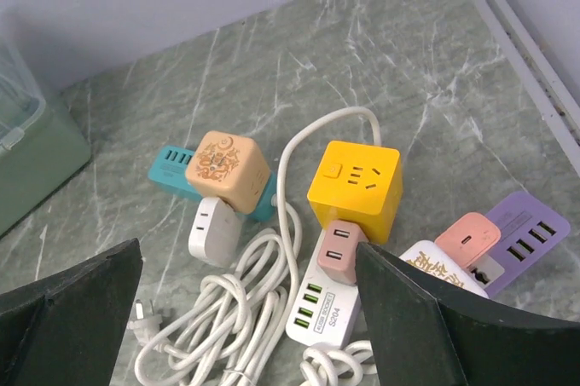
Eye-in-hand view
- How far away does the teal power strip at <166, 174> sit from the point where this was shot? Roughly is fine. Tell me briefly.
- Estimated at 43 centimetres.
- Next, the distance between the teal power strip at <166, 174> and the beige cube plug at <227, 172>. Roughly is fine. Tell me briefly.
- roughly 13 centimetres
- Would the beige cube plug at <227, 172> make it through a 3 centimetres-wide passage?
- No
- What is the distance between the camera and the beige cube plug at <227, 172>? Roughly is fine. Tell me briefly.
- That's 33 centimetres.
